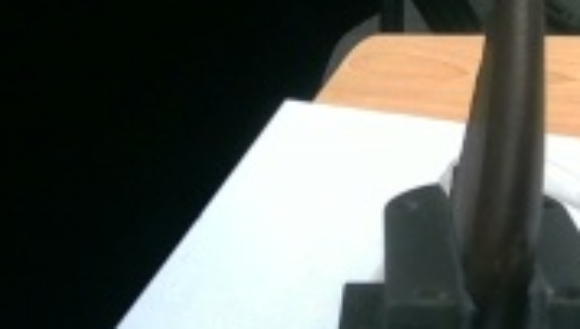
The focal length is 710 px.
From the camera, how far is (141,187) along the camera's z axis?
48.93 inches

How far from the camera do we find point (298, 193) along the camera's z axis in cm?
51.3

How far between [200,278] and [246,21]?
892 millimetres

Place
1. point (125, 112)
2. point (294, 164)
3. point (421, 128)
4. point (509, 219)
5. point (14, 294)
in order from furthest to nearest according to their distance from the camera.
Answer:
1. point (125, 112)
2. point (14, 294)
3. point (294, 164)
4. point (421, 128)
5. point (509, 219)

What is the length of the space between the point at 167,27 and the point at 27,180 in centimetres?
33.7

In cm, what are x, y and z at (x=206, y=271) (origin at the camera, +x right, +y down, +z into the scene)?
(-5.7, 7.8, 52.1)

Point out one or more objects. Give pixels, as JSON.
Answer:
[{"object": "utensil", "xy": [506, 66]}]

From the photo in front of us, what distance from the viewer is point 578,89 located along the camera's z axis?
0.432 m

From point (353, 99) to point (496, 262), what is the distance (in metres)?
0.502

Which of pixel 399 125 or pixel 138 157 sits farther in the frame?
pixel 138 157

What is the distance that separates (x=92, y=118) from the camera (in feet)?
3.879

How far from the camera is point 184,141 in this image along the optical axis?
1286mm

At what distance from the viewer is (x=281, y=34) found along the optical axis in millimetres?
1401

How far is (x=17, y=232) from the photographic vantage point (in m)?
1.128

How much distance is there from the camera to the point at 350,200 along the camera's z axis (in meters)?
0.473

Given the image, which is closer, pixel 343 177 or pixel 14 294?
pixel 343 177

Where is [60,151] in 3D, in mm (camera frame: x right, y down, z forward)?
(-344, -18, 1157)

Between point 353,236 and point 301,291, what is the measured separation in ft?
0.156
